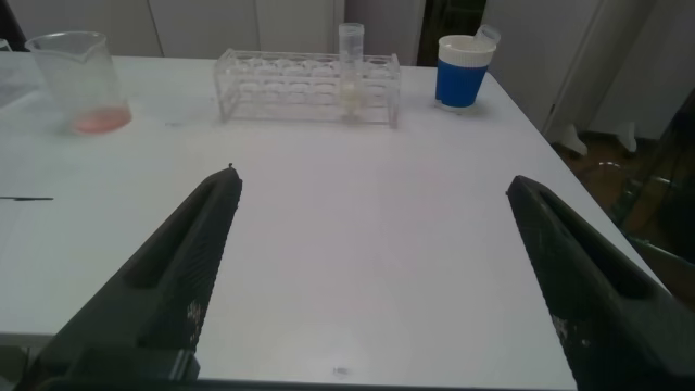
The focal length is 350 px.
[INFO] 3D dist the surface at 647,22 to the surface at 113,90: 202.9 cm
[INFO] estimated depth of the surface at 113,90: 44.3 cm
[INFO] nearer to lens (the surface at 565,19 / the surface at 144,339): The surface at 144,339
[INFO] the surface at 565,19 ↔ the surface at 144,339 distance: 171.4 cm
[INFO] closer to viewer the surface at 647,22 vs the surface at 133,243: The surface at 133,243
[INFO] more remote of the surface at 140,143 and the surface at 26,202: The surface at 140,143
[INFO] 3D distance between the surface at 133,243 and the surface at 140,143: 17.7 cm
